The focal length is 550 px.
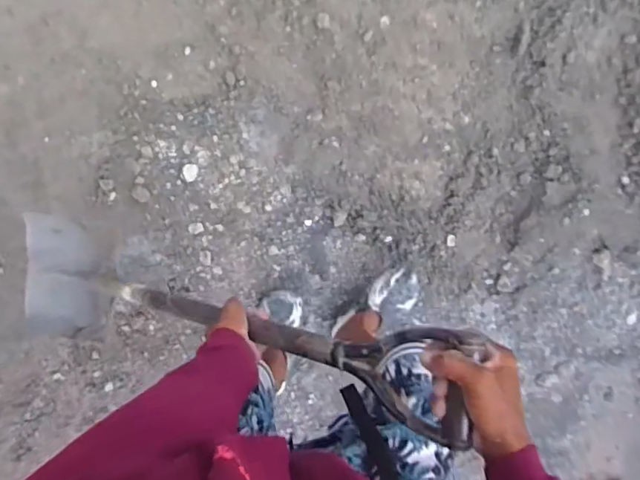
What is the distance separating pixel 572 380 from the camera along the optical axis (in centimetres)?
155.8

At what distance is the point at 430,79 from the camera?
1420 mm

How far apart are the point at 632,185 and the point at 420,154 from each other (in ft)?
1.814

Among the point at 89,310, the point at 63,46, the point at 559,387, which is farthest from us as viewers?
the point at 559,387

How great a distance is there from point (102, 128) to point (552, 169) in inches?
45.77

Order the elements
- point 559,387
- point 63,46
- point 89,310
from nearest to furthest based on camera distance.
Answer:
point 89,310
point 63,46
point 559,387

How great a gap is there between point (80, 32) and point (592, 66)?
1.322 metres

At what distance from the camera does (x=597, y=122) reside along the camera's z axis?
1.455 metres

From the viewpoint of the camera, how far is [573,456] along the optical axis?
63.89 inches

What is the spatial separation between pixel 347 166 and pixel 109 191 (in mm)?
604

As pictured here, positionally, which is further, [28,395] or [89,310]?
[28,395]

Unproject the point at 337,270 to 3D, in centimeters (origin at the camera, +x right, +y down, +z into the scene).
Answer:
(4.6, 7.9, 144.8)

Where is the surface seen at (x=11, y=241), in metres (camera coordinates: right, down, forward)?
(-0.783, 0.003, 1.393)

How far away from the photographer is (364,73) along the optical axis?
1.407 meters

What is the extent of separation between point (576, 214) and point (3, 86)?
1.490 m

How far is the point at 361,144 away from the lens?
1424 mm

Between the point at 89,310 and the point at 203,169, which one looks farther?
the point at 203,169

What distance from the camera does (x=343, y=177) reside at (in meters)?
1.423

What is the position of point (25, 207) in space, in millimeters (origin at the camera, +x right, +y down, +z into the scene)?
(-739, -81, 1379)

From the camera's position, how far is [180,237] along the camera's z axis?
4.603ft

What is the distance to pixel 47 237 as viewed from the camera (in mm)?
1103

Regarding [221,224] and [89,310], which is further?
[221,224]

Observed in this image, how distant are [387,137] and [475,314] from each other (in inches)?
21.03
